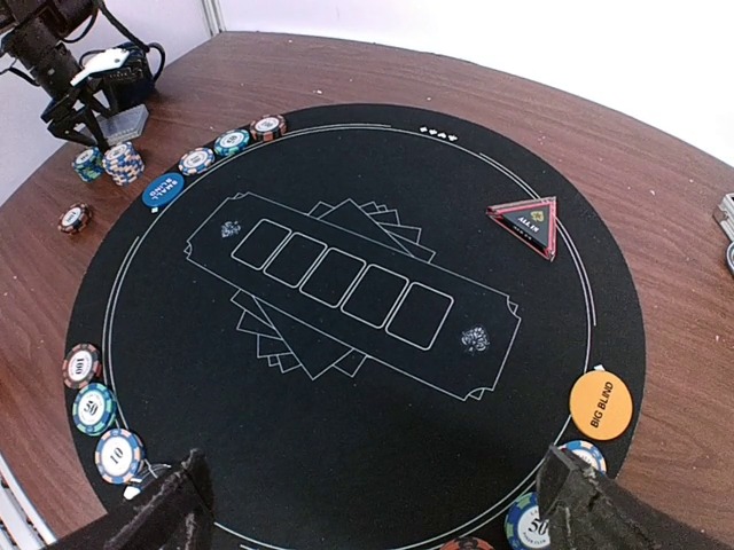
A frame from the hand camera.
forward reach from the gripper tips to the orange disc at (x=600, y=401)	4.1 inches
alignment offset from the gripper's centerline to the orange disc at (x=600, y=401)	5.9 inches to the right, then 3.1 inches down
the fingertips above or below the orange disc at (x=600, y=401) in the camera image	below
